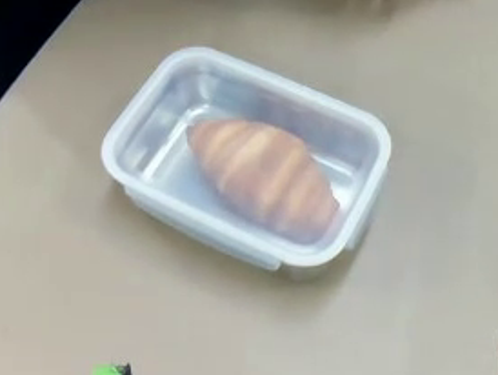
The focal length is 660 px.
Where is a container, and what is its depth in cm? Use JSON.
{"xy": [200, 84], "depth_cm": 53.5}
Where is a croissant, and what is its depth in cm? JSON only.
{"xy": [264, 172], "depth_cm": 47.0}
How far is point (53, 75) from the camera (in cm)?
56.7
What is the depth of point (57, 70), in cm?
57.0
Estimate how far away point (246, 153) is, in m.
0.480
